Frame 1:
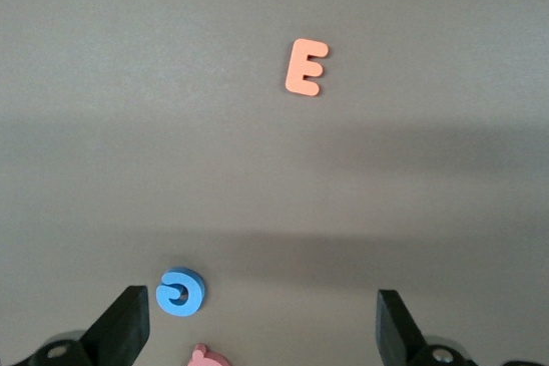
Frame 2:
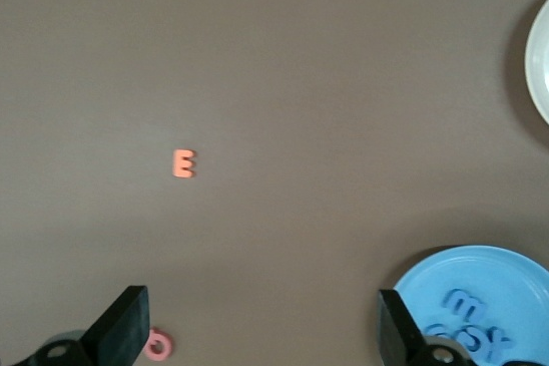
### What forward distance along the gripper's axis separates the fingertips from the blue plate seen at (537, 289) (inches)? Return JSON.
{"estimate_in": 8.9}

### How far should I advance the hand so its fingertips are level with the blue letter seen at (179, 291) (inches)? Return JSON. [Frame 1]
{"estimate_in": 3.7}

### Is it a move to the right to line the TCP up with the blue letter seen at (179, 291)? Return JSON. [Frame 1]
{"estimate": false}

